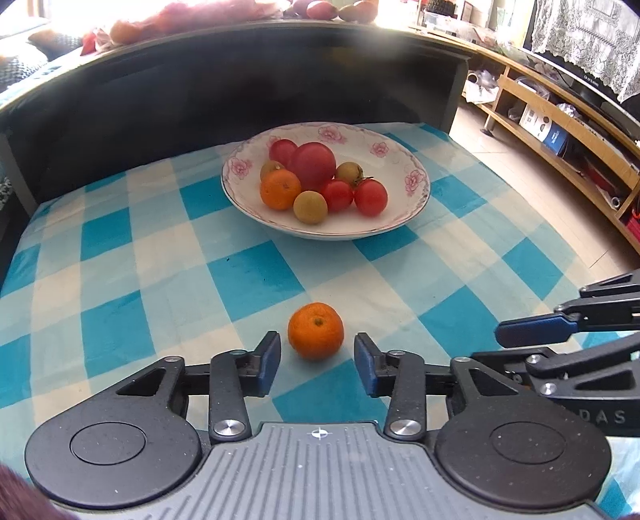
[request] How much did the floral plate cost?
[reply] I can't tell the plate's price from a photo.
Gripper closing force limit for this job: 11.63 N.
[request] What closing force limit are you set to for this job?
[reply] 11.63 N
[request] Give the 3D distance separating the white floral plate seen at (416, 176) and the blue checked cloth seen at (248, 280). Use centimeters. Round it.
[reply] 17 cm.
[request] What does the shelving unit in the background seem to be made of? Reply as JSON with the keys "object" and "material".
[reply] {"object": "shelving unit", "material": "wood"}
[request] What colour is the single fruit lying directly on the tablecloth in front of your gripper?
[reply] The fruit lying on the tablecloth is orange.
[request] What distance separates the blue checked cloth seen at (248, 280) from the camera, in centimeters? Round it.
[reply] 21 cm.
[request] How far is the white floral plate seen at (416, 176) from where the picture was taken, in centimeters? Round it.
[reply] 25 cm.
